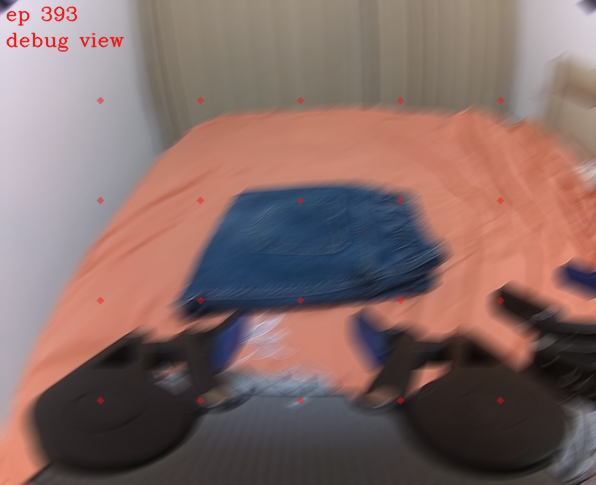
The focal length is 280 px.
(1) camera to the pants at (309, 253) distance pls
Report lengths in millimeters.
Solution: 385
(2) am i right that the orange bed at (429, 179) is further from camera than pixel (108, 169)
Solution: No
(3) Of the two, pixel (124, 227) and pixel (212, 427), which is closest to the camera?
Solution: pixel (212, 427)
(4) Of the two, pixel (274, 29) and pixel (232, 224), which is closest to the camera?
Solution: pixel (232, 224)
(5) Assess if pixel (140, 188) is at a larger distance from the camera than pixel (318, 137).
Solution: No
